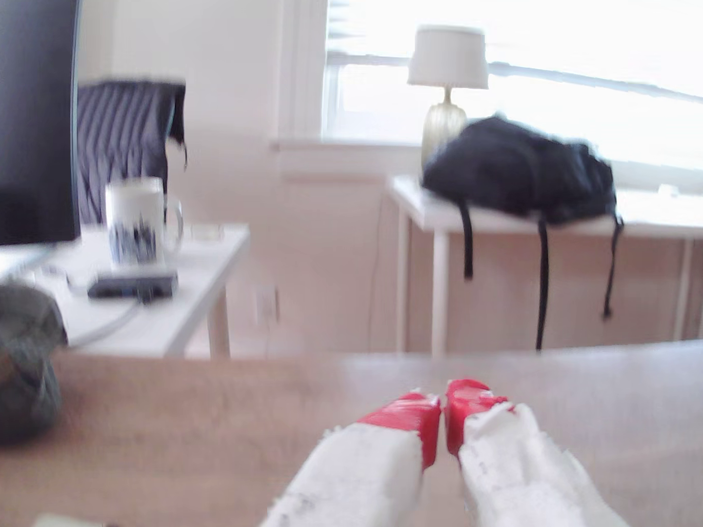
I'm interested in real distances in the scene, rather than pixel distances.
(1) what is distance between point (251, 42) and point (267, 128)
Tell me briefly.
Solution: Somewhere around 0.9 feet.
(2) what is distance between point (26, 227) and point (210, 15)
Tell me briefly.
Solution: Somewhere around 3.9 feet.
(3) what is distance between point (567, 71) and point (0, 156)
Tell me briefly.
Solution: Somewhere around 5.2 feet.
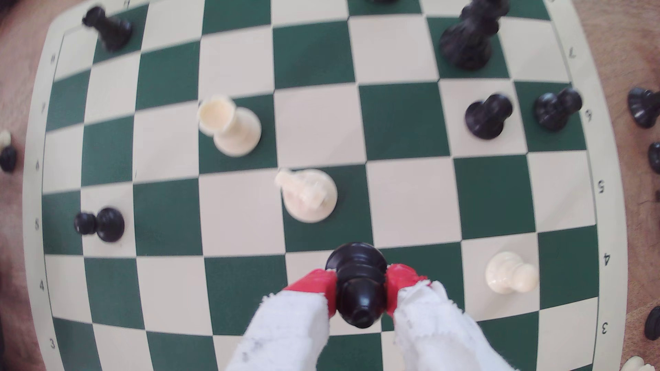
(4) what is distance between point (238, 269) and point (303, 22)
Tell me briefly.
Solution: Somewhere around 0.4 feet.
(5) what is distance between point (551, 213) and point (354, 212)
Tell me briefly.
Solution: Somewhere around 0.3 feet.
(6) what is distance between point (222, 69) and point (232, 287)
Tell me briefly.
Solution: Somewhere around 0.3 feet.
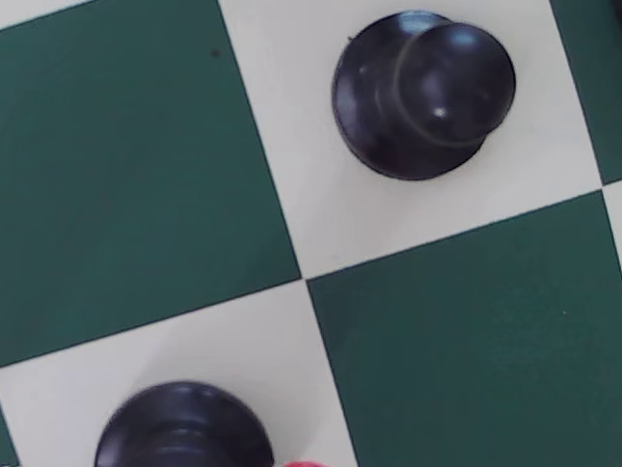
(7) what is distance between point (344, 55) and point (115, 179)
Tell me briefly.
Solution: Somewhere around 0.1 feet.
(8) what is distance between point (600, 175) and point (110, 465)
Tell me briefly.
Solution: Somewhere around 0.2 feet.
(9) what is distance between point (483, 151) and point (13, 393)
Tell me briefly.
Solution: Somewhere around 0.2 feet.
